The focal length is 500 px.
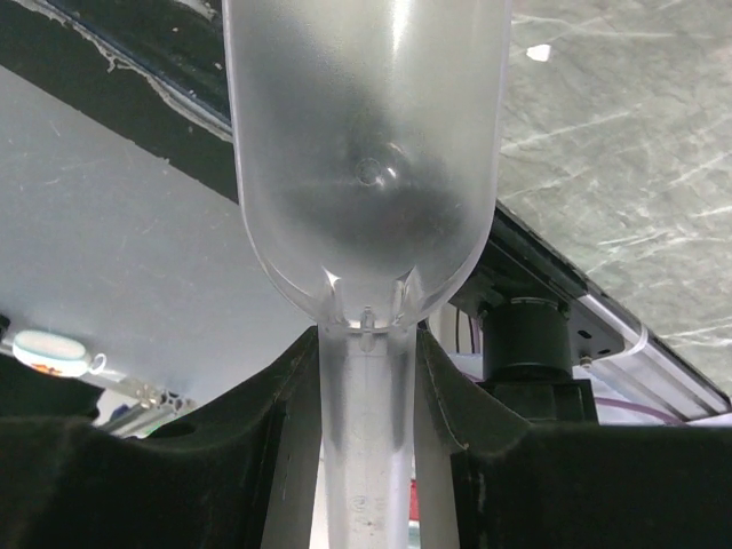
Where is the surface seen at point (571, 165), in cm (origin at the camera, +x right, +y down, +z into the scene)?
(11.5, -6.1, 27.2)

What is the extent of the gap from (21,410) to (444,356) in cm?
91.1

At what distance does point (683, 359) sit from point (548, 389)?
23.3cm

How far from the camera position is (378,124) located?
106 mm

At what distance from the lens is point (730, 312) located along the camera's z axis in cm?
36.0

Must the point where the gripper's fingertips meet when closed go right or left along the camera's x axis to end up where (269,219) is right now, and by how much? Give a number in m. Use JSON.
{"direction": "left", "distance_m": 0.023}

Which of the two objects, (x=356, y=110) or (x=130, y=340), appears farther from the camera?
(x=130, y=340)

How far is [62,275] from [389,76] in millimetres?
429

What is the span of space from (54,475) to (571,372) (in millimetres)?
326

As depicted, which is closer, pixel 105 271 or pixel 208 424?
pixel 208 424

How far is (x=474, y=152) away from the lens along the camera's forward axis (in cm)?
11.2

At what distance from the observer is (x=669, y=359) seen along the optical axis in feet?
1.402

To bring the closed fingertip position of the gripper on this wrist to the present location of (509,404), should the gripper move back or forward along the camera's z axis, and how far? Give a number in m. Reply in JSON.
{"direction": "forward", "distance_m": 0.141}

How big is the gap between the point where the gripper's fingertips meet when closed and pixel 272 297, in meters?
0.282

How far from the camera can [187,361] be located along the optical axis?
0.554 metres

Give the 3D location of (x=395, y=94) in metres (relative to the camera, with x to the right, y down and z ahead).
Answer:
(0.006, -0.038, 0.104)

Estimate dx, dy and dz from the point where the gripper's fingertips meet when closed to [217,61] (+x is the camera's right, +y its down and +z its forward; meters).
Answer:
(-0.075, -0.125, 0.101)

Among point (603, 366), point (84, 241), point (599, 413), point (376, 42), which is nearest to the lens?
point (376, 42)

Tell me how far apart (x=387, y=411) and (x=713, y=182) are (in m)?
0.254

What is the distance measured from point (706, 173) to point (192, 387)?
1.857 feet

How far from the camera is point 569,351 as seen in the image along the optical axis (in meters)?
0.332

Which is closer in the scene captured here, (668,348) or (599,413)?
(668,348)

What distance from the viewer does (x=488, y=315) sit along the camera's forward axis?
0.364m

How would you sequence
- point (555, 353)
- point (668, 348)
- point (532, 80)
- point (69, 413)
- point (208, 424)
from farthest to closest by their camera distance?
point (69, 413) > point (668, 348) > point (555, 353) > point (532, 80) > point (208, 424)

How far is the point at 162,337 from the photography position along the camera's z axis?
0.513 metres

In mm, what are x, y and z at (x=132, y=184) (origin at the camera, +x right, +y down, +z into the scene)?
(-152, -59, 330)

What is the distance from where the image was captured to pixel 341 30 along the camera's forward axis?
10.1cm
